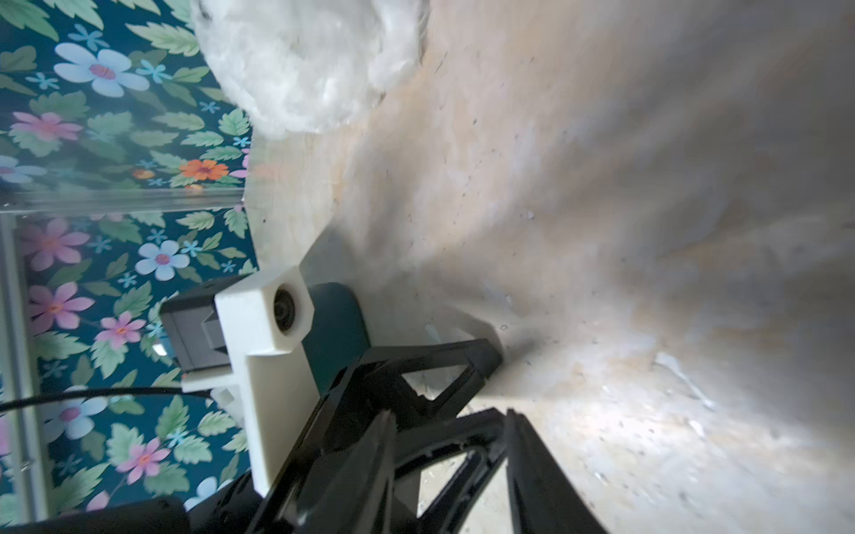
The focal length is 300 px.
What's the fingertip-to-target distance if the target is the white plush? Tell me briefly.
Distance from the fingertips to the white plush: 17.8 cm.
